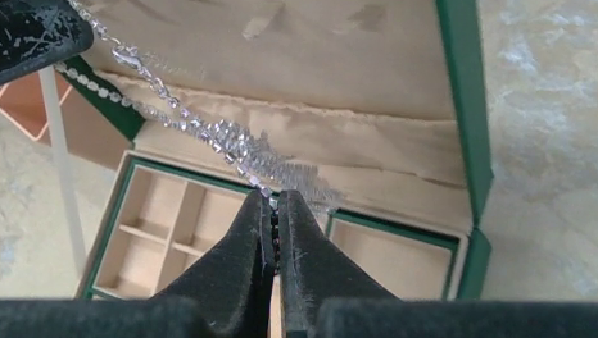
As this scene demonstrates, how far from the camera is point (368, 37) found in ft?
0.678

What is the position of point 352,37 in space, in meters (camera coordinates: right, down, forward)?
(0.020, -0.050, 0.210)

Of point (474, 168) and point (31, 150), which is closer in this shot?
point (474, 168)

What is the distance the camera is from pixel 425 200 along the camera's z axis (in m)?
0.278

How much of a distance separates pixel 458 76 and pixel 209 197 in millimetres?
209

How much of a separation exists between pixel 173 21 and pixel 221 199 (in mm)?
129

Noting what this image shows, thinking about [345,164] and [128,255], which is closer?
[345,164]

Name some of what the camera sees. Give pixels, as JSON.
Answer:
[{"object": "silvery glittery chain", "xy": [176, 112]}]

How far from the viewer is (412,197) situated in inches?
11.08

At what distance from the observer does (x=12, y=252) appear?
1.544ft

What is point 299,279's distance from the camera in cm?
8.7

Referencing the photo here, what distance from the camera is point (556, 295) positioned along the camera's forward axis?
297mm

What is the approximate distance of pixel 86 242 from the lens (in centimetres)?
43.8

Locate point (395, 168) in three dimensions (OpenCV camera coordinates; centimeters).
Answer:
(4.9, -0.1, 28.5)

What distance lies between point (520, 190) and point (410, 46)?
6.08 inches

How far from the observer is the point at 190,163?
34.4 centimetres

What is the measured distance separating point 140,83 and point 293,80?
109 mm

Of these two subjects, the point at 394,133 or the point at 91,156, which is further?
the point at 91,156
